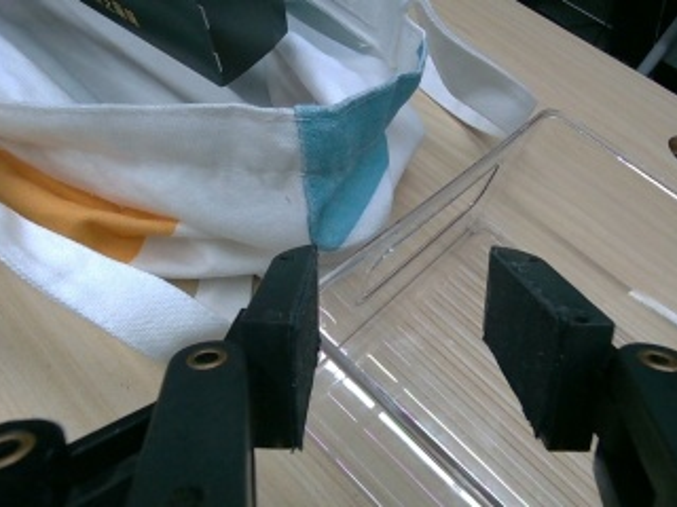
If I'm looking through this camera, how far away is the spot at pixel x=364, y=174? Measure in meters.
Somewhere near 0.175 meters.
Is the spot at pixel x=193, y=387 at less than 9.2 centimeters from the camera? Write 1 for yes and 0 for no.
1
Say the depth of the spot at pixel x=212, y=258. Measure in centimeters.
I'd say 18.4 centimeters.
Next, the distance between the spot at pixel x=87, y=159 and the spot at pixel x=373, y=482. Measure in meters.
The distance is about 0.156 meters.
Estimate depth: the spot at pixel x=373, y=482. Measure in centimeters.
16.7 centimeters or so.
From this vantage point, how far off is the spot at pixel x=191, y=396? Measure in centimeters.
It's roughly 6.3 centimeters from the lens.
